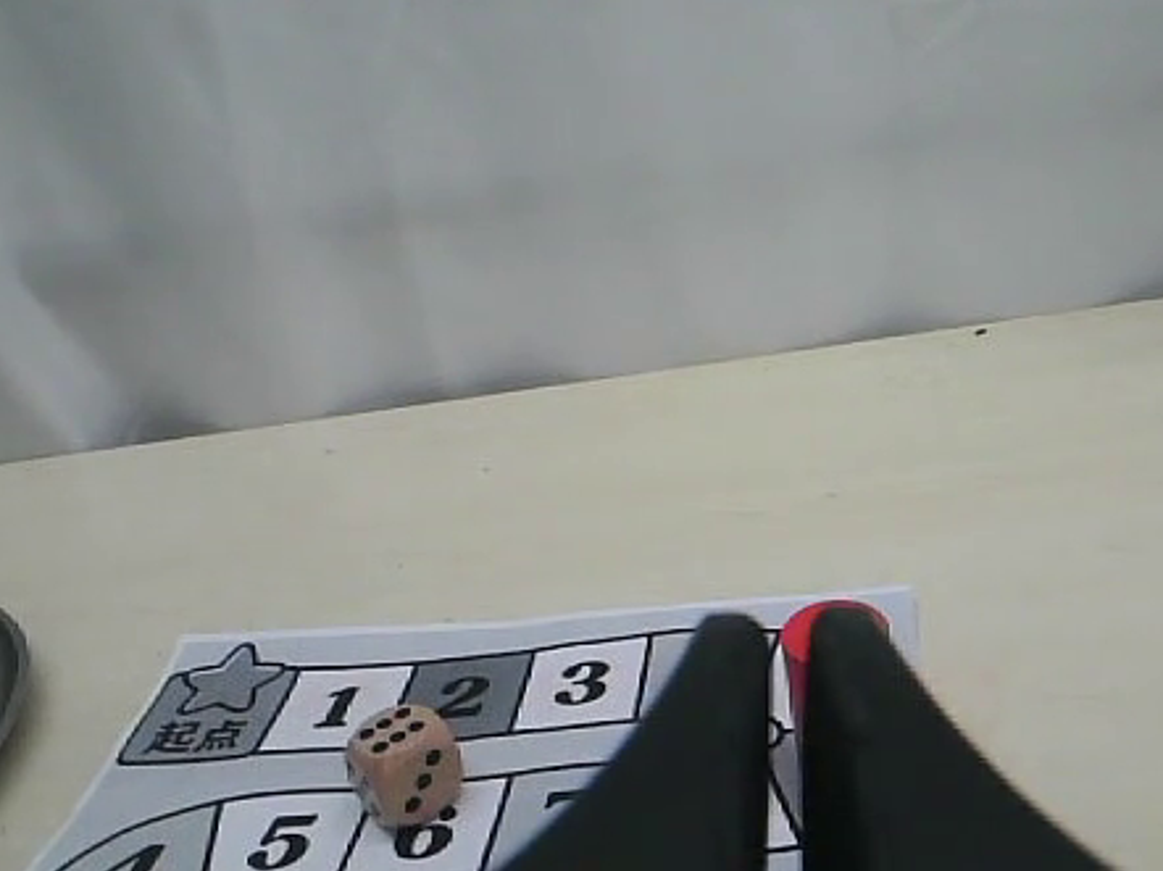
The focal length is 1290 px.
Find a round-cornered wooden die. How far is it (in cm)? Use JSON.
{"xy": [406, 756], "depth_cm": 41.3}
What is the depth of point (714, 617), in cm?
50.4
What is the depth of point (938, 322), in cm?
74.2
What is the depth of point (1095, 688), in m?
0.44
